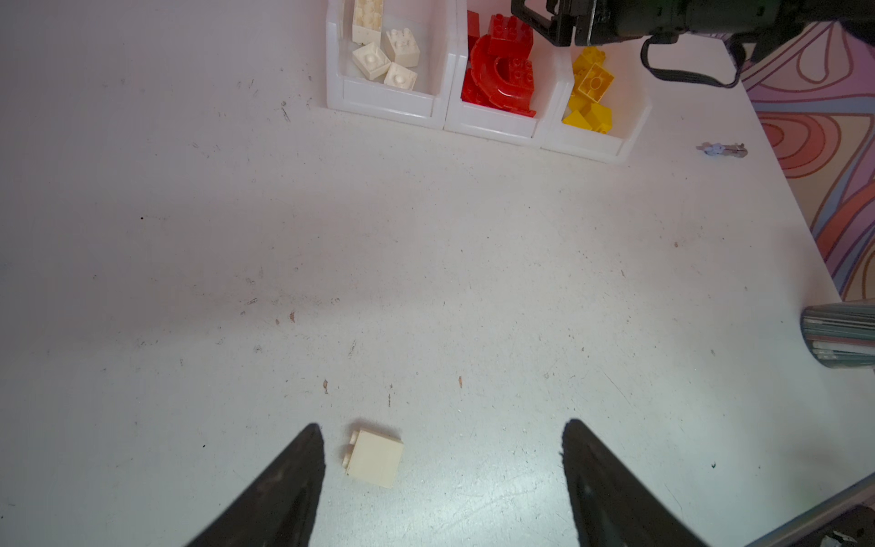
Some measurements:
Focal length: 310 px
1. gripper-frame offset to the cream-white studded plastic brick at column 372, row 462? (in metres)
Head 0.053 m to the left, 0.151 m down and 0.090 m forward.
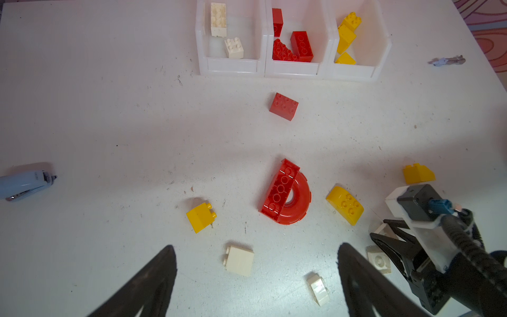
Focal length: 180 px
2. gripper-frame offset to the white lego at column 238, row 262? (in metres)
Head 0.024 m to the left, 0.167 m down and 0.108 m forward.
